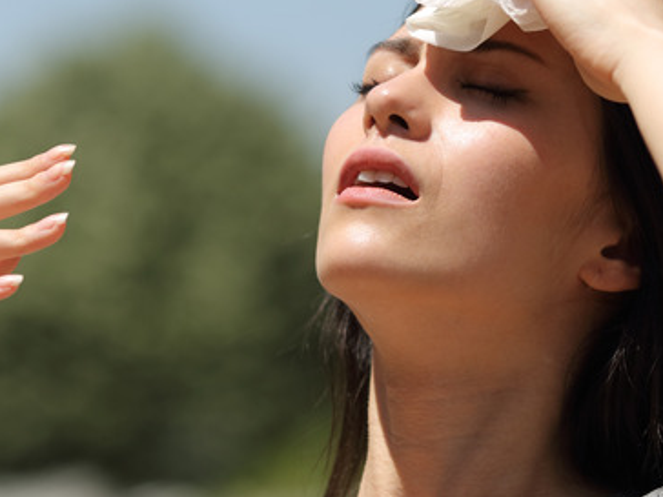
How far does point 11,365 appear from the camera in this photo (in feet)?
67.4

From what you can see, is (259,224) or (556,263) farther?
(259,224)

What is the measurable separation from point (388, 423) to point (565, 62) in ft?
2.10

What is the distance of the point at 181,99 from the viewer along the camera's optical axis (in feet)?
71.0

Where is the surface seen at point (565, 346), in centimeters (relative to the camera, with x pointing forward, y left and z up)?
(253, -37, -15)

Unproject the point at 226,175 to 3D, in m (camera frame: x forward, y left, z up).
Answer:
(21.54, 1.41, 0.98)

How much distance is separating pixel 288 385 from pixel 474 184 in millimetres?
18849

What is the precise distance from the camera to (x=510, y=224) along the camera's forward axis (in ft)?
7.66

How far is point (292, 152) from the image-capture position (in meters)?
22.2

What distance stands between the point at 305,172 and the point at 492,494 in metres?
20.0

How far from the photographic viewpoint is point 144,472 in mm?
20826

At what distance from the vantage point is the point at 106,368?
67.9 feet

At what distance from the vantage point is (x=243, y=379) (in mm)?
21008

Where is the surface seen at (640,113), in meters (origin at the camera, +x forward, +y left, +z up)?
(1.96, -0.38, 0.16)

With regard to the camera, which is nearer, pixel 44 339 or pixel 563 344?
pixel 563 344

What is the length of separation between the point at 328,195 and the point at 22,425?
61.4ft

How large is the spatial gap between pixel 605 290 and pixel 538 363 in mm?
157

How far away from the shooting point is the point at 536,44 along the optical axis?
2402mm

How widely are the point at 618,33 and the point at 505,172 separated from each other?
0.35m

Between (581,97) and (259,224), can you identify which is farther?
(259,224)

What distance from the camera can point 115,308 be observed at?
67.3 feet
